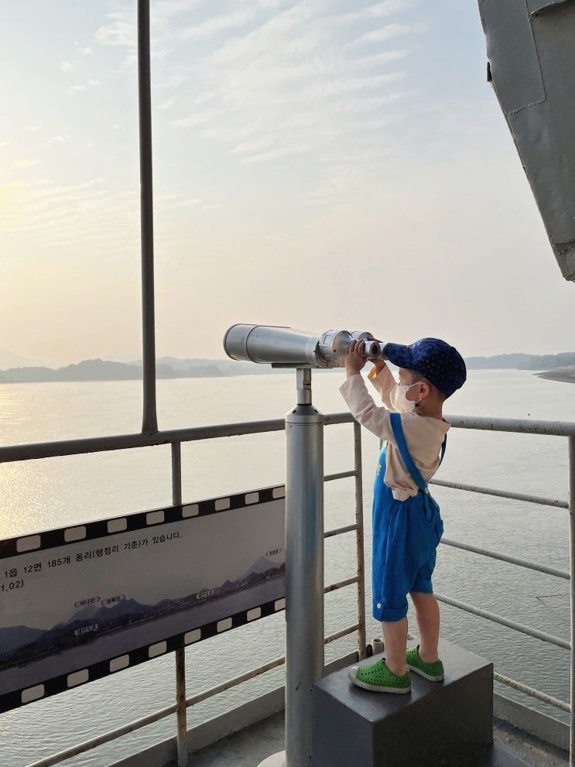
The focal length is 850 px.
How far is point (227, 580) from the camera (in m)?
2.655
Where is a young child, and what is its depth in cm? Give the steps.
Pixel: (405, 499)
Edges: (402, 691), (411, 344)
Size in pixels = sqrt((411 - 402)**2 + (691 - 344)**2) = 347 px
Physical size ~ 90.3 cm
Distance = focal length * physical size / size in pixels = 850 * 90.3 / 347 = 221.2 cm
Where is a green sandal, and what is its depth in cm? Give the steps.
Pixel: (379, 678)
Edges: (349, 672), (410, 685)
Size in pixels = sqrt((410 - 349)**2 + (685 - 672)**2) = 62 px
Physical size ~ 16.6 cm
Distance = focal length * physical size / size in pixels = 850 * 16.6 / 62 = 227.6 cm
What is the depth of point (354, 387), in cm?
211.4
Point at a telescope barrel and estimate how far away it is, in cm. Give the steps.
Pixel: (295, 346)
Edges: (224, 343), (381, 349)
Size in pixels = sqrt((381 - 224)**2 + (349 - 343)**2) = 157 px
Physical size ~ 41.3 cm
Distance = focal length * physical size / size in pixels = 850 * 41.3 / 157 = 223.6 cm
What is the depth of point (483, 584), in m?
3.594
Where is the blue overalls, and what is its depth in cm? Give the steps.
Pixel: (402, 536)
Edges: (398, 620), (399, 414)
Size in pixels = sqrt((399 - 398)**2 + (620 - 414)**2) = 206 px
Physical size ~ 53.9 cm
Distance = focal length * physical size / size in pixels = 850 * 53.9 / 206 = 222.4 cm
